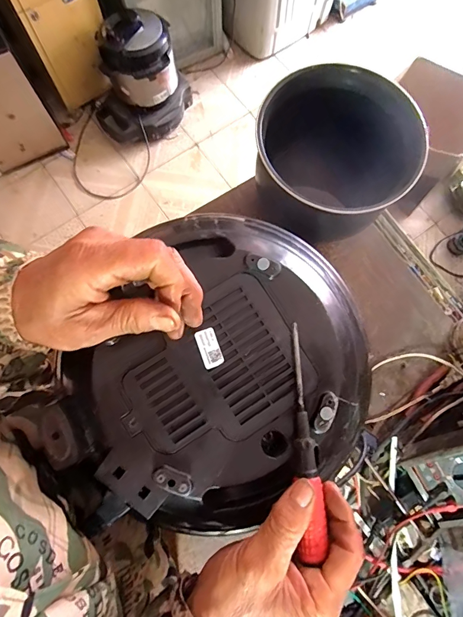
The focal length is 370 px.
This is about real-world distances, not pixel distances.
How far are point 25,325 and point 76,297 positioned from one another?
0.046m

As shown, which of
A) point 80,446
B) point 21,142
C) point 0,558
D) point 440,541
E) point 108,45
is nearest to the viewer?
point 0,558

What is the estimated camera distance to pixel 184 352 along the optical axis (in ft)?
0.964

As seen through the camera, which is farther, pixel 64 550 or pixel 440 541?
pixel 440 541

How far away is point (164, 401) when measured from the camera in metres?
0.290

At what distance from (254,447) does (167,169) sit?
1607mm

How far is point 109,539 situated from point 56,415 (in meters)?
0.176

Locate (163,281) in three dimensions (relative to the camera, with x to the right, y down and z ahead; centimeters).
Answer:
(-4.4, -1.7, 23.7)

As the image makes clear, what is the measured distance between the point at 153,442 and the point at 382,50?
2471 millimetres

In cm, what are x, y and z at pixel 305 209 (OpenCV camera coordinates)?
(11.8, -15.8, 59.6)

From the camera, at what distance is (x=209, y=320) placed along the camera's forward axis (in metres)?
0.300

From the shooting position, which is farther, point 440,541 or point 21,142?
point 21,142

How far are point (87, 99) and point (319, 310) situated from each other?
70.51 inches

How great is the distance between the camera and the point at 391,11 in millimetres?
1948

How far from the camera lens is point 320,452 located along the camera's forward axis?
30.0 centimetres

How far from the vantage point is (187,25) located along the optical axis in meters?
1.628

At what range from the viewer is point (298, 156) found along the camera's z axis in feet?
2.272

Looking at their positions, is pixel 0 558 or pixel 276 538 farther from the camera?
pixel 276 538

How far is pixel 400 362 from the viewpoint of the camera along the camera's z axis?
620 millimetres

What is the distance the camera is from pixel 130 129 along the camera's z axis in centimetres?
156.9

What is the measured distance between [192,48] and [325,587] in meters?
2.014

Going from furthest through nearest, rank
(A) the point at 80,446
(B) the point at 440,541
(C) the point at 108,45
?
(C) the point at 108,45 → (B) the point at 440,541 → (A) the point at 80,446

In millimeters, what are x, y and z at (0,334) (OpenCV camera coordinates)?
(-154, 18, 248)
